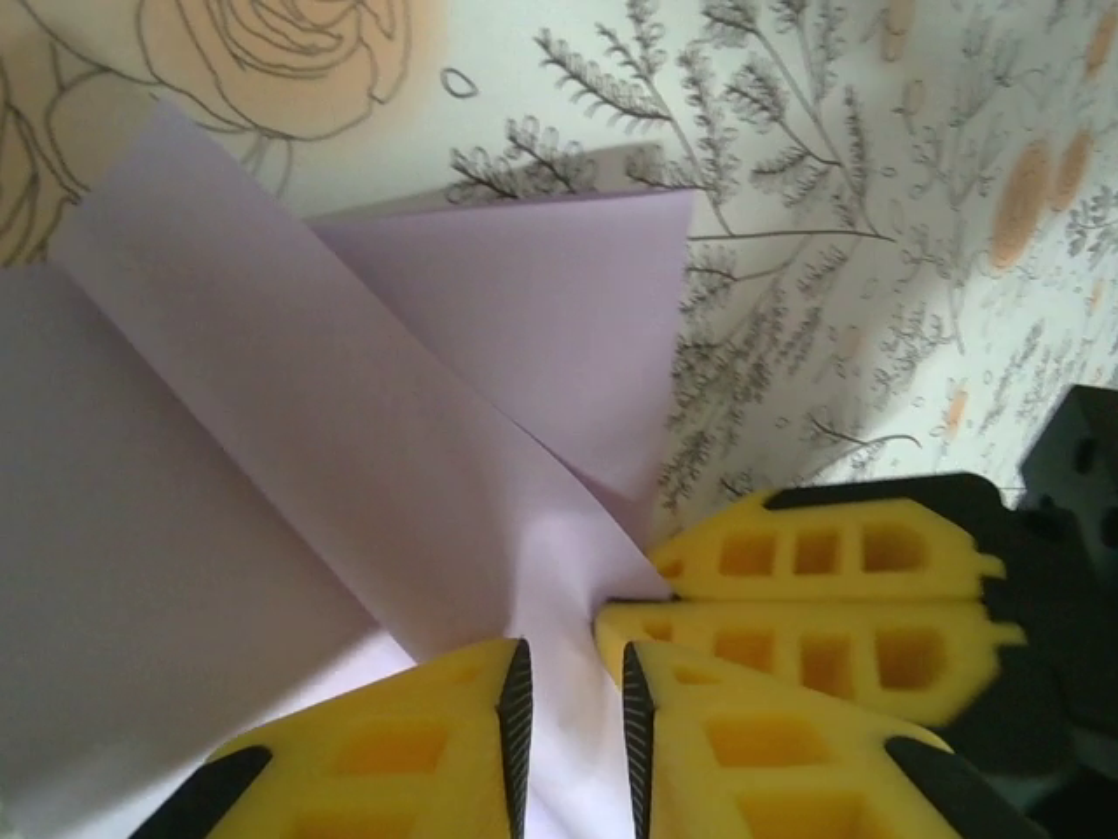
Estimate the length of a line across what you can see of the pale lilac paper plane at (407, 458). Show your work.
Physical size: about 3.3 cm
Opposite edges: (312, 546), (495, 378)
Size in the image = sqrt((495 - 312)^2 + (546 - 378)^2) = 248 px
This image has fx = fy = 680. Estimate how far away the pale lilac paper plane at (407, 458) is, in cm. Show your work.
Depth = focal length * physical size / size in the image = 680 * 3.3 / 248 = 9.0 cm
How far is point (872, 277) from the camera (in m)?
0.16
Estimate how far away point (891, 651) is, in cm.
10.2
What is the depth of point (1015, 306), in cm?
23.7
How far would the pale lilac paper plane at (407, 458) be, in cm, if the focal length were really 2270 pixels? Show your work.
Depth = focal length * physical size / size in the image = 2270 * 3.3 / 248 = 30.2 cm
